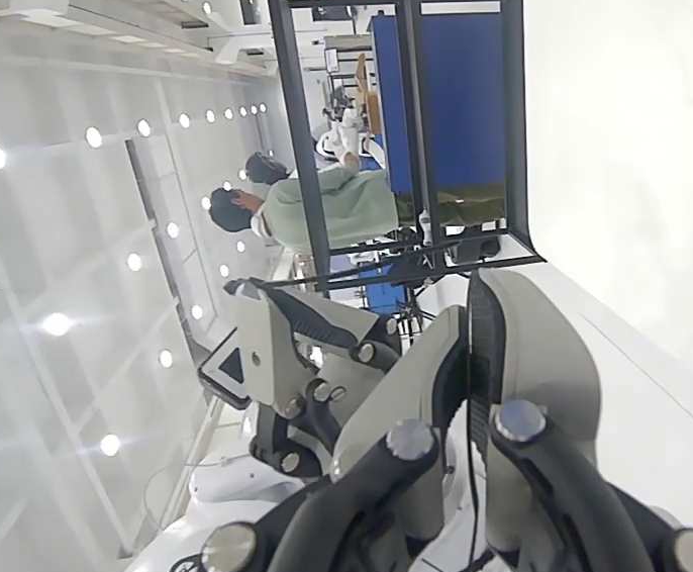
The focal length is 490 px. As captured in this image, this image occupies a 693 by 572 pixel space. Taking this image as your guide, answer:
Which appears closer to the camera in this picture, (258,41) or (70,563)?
(70,563)

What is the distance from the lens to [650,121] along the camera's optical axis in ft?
1.367

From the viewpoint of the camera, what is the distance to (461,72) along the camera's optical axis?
172.2 centimetres

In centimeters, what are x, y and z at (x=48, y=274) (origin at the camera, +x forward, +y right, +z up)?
(481.9, -259.5, 10.0)

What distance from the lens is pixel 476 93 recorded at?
1.745 metres

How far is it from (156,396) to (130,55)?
12.889 feet

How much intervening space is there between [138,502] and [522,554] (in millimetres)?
5987

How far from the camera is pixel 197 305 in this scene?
6.805 m

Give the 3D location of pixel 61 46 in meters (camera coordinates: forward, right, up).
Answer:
(5.305, -2.751, 2.338)

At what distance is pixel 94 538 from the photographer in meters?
4.580

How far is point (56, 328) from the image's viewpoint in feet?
15.713

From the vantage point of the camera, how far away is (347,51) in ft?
18.340

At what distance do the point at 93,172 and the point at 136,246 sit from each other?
0.882 m

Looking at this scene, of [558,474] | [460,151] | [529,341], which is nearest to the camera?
[558,474]

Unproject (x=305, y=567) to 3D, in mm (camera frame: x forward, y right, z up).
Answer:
(67, -5, -39)

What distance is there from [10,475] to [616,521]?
5.024 m

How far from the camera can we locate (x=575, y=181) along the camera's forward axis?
58.0 cm

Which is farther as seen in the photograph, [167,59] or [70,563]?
[167,59]

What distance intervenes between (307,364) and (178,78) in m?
7.079

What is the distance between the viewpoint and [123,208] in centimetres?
586.9

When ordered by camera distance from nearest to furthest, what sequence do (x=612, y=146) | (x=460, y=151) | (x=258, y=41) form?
(x=612, y=146), (x=460, y=151), (x=258, y=41)

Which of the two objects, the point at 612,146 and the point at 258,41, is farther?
the point at 258,41

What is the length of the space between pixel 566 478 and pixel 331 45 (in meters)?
6.170
